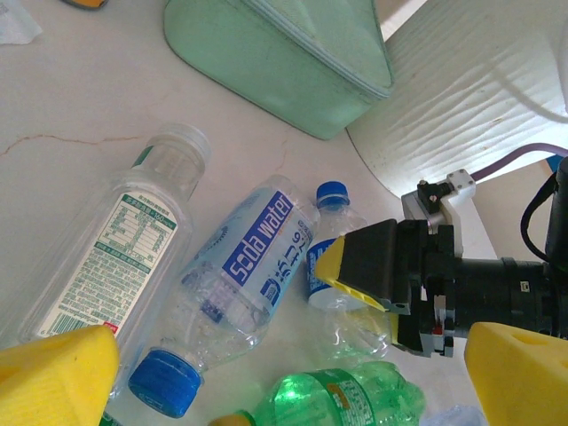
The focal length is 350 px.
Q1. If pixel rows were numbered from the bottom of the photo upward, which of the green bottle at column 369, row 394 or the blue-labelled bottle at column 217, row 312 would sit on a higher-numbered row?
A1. The blue-labelled bottle

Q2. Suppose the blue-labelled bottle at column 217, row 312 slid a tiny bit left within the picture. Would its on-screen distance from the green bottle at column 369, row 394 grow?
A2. Yes

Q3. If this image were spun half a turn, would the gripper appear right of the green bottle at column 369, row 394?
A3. Yes

